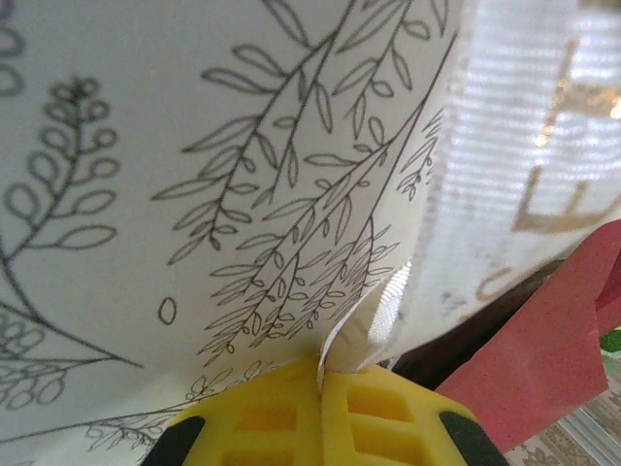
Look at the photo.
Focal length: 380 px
Under 0.049 m from the camera, pixel (398, 285)?
A) Yes
B) No
B
Pixel (76, 30) is it farther from camera than pixel (346, 400)?
A) No
B) Yes
A
Depth estimate for pixel (118, 133), please.
A) 0.05 m
B) 0.02 m
C) 0.01 m
D) 0.03 m
D
Which has the lower depth value, pixel (134, 273) or pixel (567, 450)?
A) pixel (134, 273)
B) pixel (567, 450)
A
camera to pixel (309, 365) distance pls
A) 0.03 m
B) 0.06 m
C) 0.04 m
D) 0.08 m
D
